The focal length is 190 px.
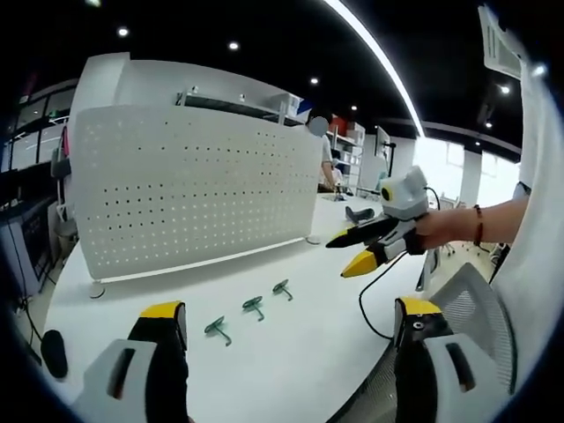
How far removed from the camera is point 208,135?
354 mm

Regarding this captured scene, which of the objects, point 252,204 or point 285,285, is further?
point 252,204

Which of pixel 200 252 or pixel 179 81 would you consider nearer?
pixel 200 252

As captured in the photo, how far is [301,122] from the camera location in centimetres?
291.6

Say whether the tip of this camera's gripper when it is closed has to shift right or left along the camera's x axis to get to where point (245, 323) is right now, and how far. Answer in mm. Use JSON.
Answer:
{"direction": "left", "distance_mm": 68}

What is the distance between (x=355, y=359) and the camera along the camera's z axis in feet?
0.69

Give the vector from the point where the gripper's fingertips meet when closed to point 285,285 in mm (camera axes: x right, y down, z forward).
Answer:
(-1, 105, 276)

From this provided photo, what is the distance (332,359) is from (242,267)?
0.31 metres

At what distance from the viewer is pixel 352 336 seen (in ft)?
0.86

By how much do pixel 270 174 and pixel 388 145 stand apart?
201.9 centimetres

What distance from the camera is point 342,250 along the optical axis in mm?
617

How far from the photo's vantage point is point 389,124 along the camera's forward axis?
465.7 cm

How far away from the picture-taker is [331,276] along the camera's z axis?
45.5cm

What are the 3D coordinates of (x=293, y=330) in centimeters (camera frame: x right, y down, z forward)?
(1.3, 19.4, 27.6)

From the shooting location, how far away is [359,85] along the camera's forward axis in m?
2.97

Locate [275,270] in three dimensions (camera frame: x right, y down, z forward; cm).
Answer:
(-2.8, 13.9, 45.6)

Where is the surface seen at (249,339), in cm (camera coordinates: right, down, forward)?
(-5.8, 19.5, 24.3)

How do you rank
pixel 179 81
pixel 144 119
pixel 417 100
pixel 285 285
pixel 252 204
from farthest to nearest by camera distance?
pixel 417 100
pixel 179 81
pixel 252 204
pixel 285 285
pixel 144 119

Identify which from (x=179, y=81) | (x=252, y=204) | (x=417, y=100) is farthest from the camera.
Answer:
(x=417, y=100)

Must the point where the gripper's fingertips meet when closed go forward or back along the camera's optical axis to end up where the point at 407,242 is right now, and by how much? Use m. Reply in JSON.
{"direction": "forward", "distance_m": 0.090}

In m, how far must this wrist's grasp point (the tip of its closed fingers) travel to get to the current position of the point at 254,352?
0.18

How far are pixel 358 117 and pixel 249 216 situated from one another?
214.59 inches

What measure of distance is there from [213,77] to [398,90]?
301.1 centimetres

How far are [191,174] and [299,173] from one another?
33.0 cm

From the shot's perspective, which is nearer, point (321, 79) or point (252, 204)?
point (252, 204)

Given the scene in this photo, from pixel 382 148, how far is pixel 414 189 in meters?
2.07

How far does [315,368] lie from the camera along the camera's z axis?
0.651 feet
